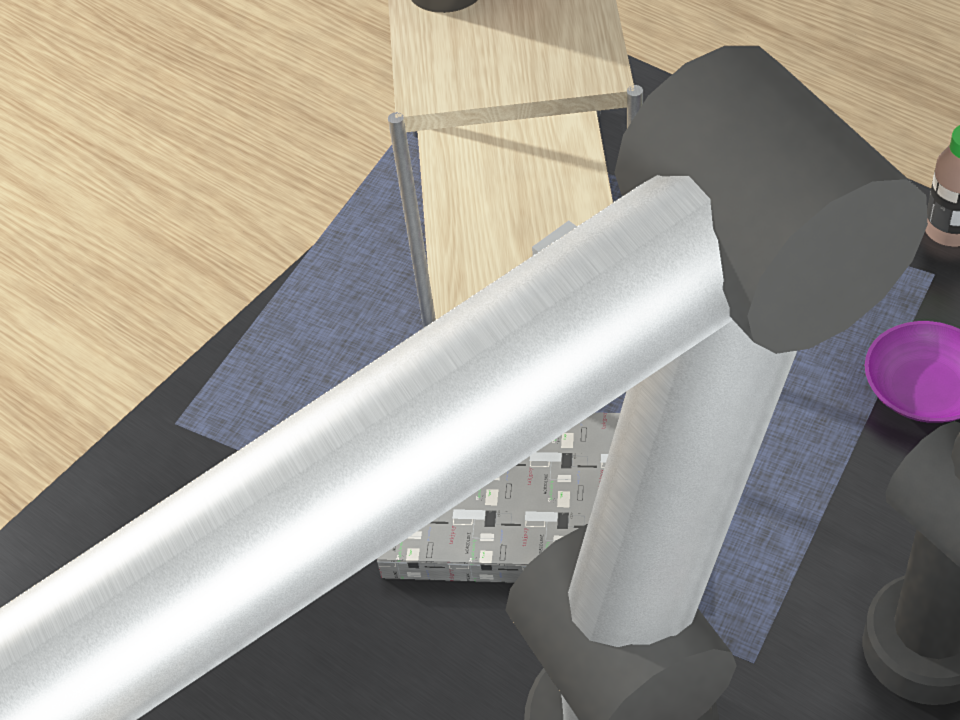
Camera distance of the bowl at <917, 370> (mm)? A rough figure will do.
1251 millimetres
Along the viewing direction, how far away is the surface at <586, 474> (mm)? A rough figure will do.
1189 millimetres
How far is the surface at <571, 445> from me, looking through this camera (mm)? A rough figure will do.
1207 millimetres
Estimate, in the real 3D scene, the distance from the bowl at <917, 370> to the surface at <895, 561>. Measure in mm. A rough figure will do.
176 millimetres
